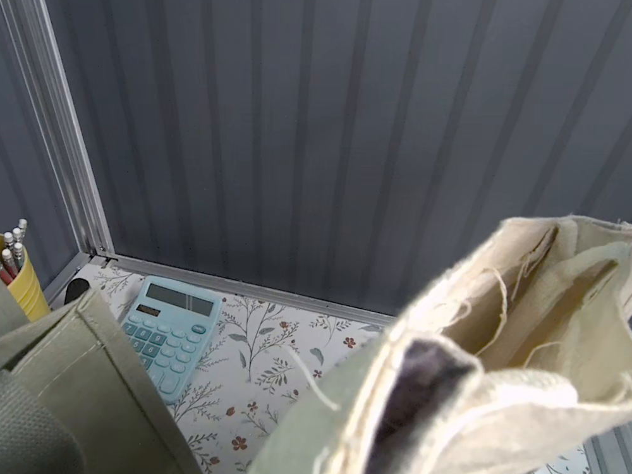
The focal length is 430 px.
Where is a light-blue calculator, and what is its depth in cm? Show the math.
Location: (172, 316)
Edge pixels: (126, 316), (203, 354)
Size in the image = √((203 - 126)² + (354 - 316)²) = 86 px
True size ≈ 11.7 cm
Depth = focal length × true size / size in the image = 430 × 11.7 / 86 = 58.5 cm
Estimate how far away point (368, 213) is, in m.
0.572
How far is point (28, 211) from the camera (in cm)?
56.5
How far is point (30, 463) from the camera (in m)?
0.181
